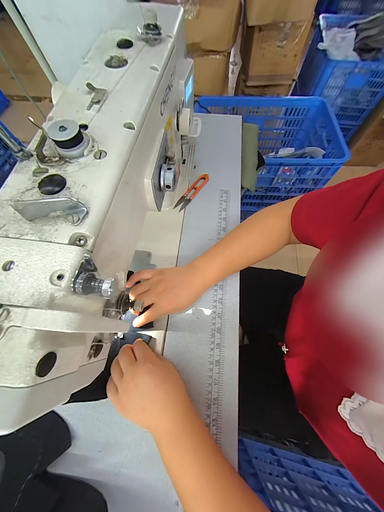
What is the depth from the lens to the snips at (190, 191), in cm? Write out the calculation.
Edge pixels: (206, 173), (174, 209)
Actual size parallel to the image plane ≈ 11.3 cm
Size in pixels = √((206 − 174)² + (209 − 173)²) = 48 px
Focal length ≈ 180 px
Depth = focal length × actual size ÷ size in pixels = 180 × 11.3 ÷ 48 = 42.4 cm
